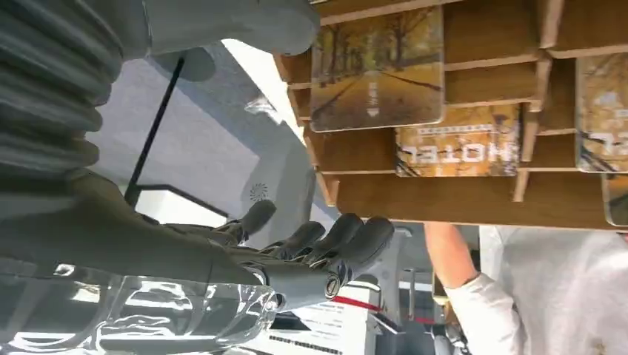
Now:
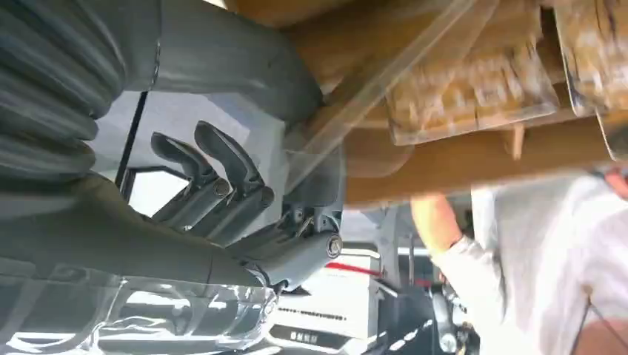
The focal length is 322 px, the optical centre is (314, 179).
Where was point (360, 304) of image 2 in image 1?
[356, 338]
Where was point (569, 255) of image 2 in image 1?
[583, 310]
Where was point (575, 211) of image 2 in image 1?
[588, 264]
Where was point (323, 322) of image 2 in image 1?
out of view
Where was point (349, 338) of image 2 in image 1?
out of view
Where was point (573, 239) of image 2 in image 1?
[587, 293]
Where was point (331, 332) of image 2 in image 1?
out of view
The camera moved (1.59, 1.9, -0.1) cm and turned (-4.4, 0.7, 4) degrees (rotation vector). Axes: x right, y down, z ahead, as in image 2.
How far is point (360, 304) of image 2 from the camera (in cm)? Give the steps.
Match in image 1: (356, 338)
Lens distortion: small
Without the rotation = (356, 338) rotated by (4.4, -0.7, -4) degrees = (360, 305)
Disparity in y = 305 - 304 = 1 px, too small to triangulate
Depth by eye ≈ 381.4 cm
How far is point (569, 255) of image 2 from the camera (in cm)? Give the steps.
Match in image 1: (583, 310)
Lens distortion: small
Without the rotation = (583, 310) rotated by (4.4, -0.7, -4) degrees = (577, 263)
Disparity in x = 577 - 569 = 8 px, too small to triangulate
Depth by eye ≈ 69.7 cm
